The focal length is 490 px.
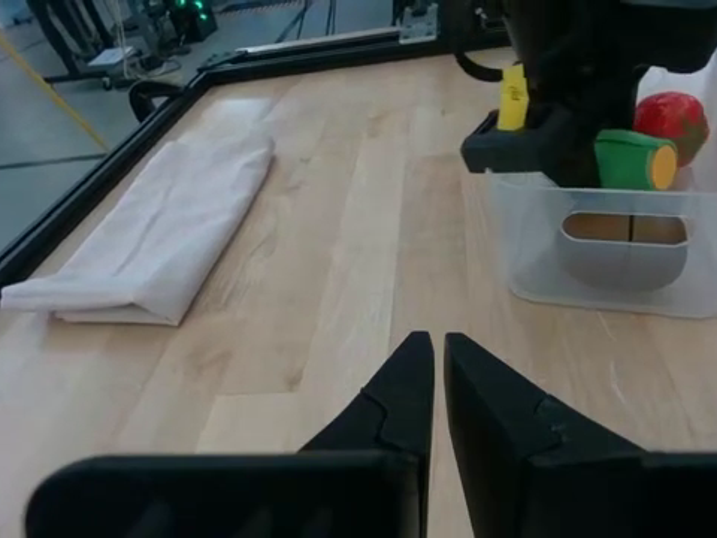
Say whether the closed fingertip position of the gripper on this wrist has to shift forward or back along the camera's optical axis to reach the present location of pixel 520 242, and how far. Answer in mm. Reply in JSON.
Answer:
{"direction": "forward", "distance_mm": 140}

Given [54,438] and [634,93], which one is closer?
[634,93]

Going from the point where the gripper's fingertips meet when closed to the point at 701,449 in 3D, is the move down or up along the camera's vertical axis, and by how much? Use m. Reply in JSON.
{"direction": "down", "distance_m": 0.056}

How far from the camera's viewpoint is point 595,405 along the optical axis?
0.22m

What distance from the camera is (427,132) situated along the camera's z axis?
1.528ft

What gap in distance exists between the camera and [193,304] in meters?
0.34

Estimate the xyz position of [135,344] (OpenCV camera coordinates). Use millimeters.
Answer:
(-141, 48, 317)

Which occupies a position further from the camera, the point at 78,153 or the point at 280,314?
the point at 78,153

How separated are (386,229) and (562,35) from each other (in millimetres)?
175

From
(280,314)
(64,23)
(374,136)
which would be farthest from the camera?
(64,23)

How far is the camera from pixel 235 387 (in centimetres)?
27.3

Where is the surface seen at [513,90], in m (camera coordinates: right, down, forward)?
(0.081, -0.094, 0.249)

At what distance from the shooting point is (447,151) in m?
0.43

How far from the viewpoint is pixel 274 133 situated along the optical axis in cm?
53.3

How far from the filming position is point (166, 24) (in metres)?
3.95

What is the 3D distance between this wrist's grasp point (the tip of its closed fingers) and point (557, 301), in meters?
0.18

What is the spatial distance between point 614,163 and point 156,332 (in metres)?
0.29

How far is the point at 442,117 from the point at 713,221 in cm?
32.2

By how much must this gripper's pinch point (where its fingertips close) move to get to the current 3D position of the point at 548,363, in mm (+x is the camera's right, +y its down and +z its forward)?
(79, 28, 132)

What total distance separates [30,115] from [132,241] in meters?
4.08

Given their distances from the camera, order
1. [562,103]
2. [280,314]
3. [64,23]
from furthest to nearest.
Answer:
[64,23]
[280,314]
[562,103]

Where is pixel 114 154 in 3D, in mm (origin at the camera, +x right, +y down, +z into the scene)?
(-260, -122, 539)

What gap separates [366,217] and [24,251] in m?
0.28

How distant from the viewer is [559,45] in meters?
0.22

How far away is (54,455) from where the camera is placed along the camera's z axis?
26.3cm

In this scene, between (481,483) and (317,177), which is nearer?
(481,483)

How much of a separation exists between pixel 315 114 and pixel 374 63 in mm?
156
